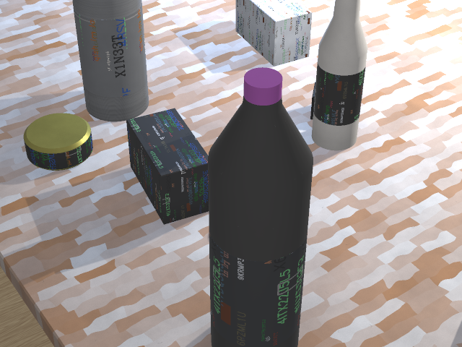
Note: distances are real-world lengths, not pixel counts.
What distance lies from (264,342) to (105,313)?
18.7cm

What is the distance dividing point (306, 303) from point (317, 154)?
0.260 m

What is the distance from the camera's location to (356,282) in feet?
2.952

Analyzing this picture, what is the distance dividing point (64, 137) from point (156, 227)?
0.180 metres

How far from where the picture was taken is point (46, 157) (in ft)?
3.380

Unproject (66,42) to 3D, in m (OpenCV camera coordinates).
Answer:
(-0.258, -0.205, 1.297)

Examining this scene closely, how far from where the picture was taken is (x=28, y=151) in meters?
1.044

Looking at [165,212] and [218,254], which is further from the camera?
[165,212]

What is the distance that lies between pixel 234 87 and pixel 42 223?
1.211 feet

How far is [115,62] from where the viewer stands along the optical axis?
1.073 m

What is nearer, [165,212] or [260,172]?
[260,172]

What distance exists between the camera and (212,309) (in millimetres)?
788

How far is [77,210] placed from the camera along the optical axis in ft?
3.244

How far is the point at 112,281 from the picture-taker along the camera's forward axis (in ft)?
2.950

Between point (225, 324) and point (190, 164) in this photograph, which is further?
point (190, 164)

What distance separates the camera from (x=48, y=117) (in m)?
1.078

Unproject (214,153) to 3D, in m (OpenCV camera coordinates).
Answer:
(-0.013, -0.016, 0.679)

